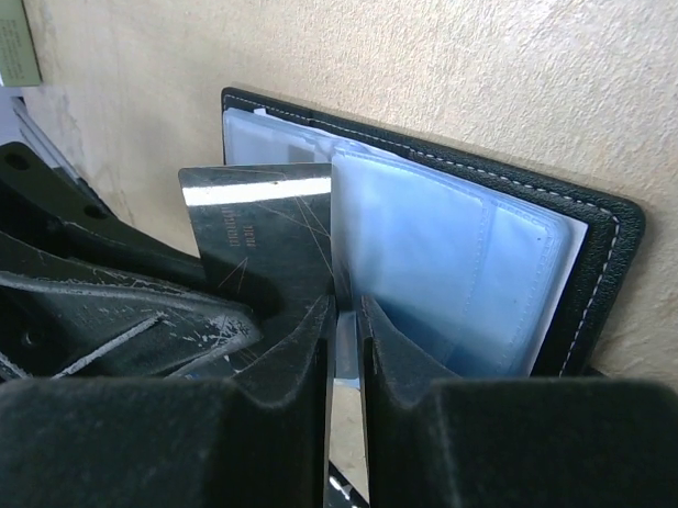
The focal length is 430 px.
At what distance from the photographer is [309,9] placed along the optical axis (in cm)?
13.3

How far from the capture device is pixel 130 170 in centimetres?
31.6

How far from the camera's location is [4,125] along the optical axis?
0.60 meters

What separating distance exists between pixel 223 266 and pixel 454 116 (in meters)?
0.09

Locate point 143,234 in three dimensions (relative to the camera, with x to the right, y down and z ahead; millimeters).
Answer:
(-77, -8, 170)

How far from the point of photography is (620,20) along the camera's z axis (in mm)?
75

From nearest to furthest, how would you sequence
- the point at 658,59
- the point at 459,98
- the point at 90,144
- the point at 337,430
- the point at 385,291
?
1. the point at 658,59
2. the point at 459,98
3. the point at 385,291
4. the point at 337,430
5. the point at 90,144

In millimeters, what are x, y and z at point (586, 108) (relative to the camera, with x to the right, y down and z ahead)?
(49, -29, 84)

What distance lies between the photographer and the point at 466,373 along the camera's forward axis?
11.7cm

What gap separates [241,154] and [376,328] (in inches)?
3.76

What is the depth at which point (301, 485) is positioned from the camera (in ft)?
0.23

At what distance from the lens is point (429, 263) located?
117 millimetres

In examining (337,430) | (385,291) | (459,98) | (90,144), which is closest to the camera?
(459,98)

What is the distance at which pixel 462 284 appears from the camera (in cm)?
11.0

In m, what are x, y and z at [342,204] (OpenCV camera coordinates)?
(0.001, -0.016, 0.137)

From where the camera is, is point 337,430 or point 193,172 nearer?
point 193,172

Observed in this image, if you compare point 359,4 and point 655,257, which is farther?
point 359,4

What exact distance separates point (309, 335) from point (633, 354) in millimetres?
72

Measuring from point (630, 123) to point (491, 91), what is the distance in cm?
3.0

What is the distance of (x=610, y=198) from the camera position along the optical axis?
0.271ft

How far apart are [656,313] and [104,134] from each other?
36.7 cm

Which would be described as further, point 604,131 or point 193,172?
point 193,172

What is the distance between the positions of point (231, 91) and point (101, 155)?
24.5cm
